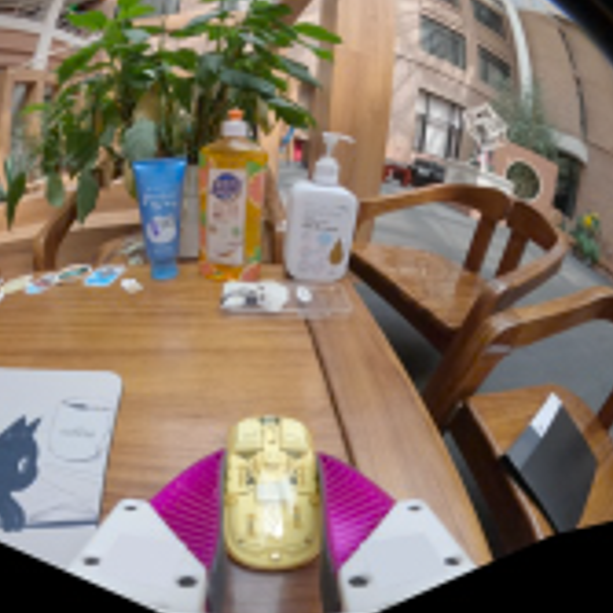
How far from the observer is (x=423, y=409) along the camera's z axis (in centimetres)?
25.7

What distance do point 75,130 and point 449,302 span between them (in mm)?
1204

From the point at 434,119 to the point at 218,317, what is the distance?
8.368 meters

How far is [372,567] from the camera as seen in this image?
65mm

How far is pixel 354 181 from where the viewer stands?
1.446 m

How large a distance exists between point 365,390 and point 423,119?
821.2 centimetres

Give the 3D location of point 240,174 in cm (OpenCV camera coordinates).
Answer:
(-7.2, -15.4, 34.3)

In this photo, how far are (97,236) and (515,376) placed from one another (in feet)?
6.821

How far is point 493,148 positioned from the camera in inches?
184.61

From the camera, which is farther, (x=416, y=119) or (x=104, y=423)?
(x=416, y=119)

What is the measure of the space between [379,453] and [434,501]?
0.057m

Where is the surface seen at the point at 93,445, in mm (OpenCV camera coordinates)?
(-147, 96, 172)

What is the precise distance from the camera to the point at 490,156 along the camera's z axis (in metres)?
5.176

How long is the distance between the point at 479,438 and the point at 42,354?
631mm

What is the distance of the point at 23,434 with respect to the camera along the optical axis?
0.515 feet

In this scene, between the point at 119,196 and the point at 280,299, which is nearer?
the point at 280,299

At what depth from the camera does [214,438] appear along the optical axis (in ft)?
0.672

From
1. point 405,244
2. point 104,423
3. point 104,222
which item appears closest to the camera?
point 104,423

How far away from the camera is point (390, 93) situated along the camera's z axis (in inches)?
48.62

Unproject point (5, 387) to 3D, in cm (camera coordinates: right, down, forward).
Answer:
(-27.4, 6.7, 18.7)

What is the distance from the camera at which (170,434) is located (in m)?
0.199

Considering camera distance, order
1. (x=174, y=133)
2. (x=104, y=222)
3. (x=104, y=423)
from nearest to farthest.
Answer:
(x=104, y=423)
(x=174, y=133)
(x=104, y=222)
